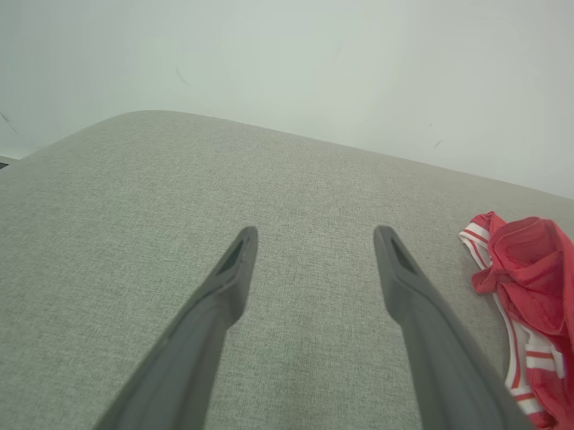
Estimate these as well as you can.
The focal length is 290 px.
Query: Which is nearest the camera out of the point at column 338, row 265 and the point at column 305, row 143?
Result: the point at column 338, row 265
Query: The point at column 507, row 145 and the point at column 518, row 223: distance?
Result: 0.513 meters
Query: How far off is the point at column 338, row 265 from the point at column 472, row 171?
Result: 0.598 meters
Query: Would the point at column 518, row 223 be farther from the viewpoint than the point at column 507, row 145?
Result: no
